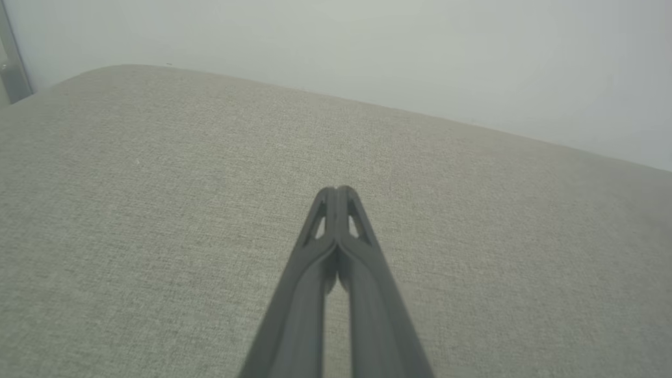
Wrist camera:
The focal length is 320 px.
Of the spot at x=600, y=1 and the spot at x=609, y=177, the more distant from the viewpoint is the spot at x=600, y=1.
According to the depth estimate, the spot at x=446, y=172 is 34 cm from the camera.
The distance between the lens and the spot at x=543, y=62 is 58 cm.
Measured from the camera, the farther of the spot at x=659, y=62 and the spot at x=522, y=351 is the spot at x=659, y=62.
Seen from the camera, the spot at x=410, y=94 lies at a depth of 64 cm.
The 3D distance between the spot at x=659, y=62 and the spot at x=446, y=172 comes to 60 cm.
